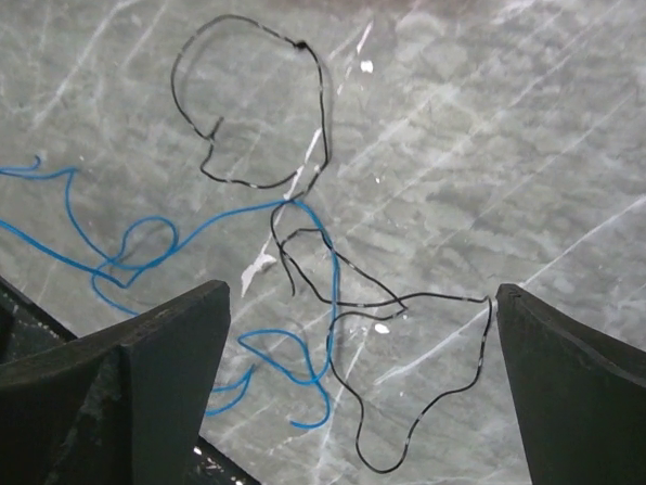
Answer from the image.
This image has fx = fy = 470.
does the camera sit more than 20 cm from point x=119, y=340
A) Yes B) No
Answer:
B
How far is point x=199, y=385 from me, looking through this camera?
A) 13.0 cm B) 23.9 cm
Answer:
A
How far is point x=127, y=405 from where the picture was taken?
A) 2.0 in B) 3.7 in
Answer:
B
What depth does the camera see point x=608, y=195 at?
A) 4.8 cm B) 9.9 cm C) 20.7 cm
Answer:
C
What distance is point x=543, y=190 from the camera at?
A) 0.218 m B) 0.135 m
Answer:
A
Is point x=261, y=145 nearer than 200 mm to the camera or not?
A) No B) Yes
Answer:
A
